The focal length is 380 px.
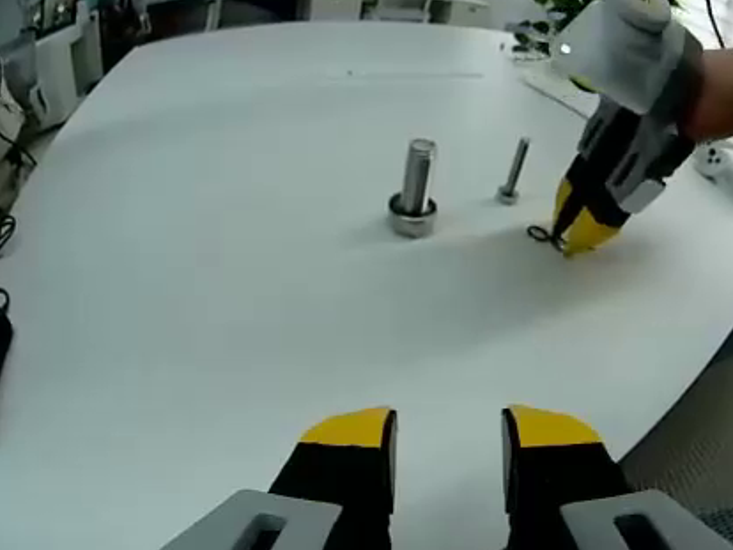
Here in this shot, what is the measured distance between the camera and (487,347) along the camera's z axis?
20.6cm

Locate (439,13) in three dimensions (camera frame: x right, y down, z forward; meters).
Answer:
(0.502, -2.131, 2.482)

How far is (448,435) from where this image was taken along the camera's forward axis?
17.0 cm

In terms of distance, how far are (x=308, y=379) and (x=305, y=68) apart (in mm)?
548

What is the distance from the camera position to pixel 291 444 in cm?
16.7

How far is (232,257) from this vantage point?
0.25 metres

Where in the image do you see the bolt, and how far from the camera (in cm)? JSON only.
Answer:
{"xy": [516, 168], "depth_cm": 28.5}

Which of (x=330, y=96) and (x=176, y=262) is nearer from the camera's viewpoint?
(x=176, y=262)

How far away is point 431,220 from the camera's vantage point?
0.870 feet

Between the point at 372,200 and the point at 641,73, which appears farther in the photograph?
the point at 372,200

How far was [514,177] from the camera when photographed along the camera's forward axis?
291mm

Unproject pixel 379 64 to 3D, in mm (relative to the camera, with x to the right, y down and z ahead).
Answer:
(10, -372, 594)

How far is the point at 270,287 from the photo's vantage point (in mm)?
233

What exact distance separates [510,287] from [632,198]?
0.335ft

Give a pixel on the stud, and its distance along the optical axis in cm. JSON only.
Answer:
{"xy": [416, 184], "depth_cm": 24.6}

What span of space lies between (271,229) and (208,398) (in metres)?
0.14

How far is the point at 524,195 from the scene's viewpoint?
321 millimetres

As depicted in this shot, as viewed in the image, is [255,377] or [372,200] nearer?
[255,377]

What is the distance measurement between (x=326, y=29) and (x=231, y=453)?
1.01 metres
